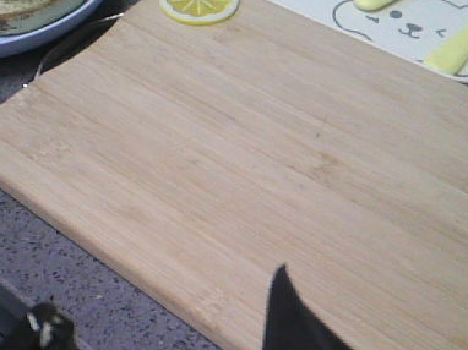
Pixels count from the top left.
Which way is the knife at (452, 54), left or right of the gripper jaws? Right, judging by the image.
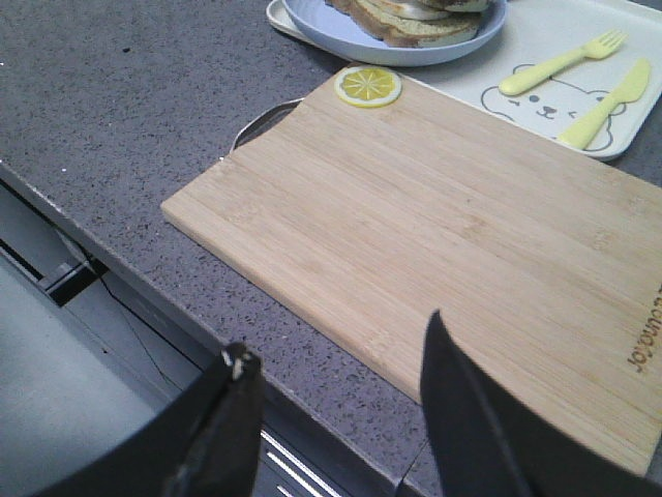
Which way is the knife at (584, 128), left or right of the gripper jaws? Right, judging by the image.
